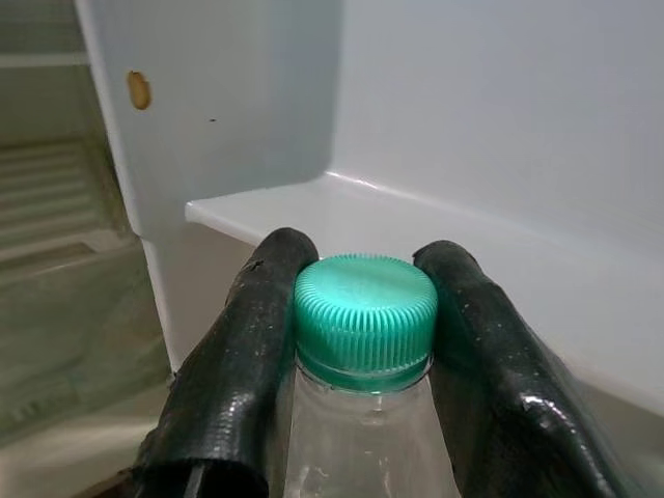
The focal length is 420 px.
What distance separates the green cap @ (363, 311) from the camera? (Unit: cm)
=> The z-distance from the camera to the green cap @ (363, 311) is 7.1 cm.
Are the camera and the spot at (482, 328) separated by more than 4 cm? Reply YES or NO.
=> YES
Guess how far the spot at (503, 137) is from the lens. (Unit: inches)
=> Looking through the camera, the spot at (503, 137) is about 5.9 in away.
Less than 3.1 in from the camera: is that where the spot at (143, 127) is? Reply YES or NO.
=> NO
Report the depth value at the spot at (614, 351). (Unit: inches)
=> From the lens, the spot at (614, 351) is about 4.2 in away.
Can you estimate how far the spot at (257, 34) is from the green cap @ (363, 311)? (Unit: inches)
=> The distance from the green cap @ (363, 311) to the spot at (257, 34) is 5.8 in.
